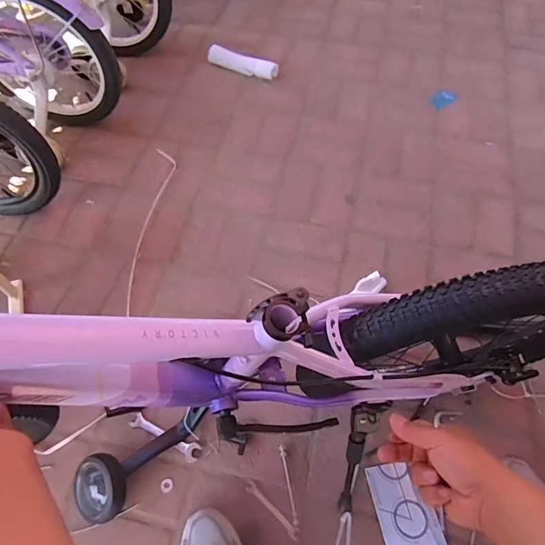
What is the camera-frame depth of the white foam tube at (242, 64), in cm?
137.0
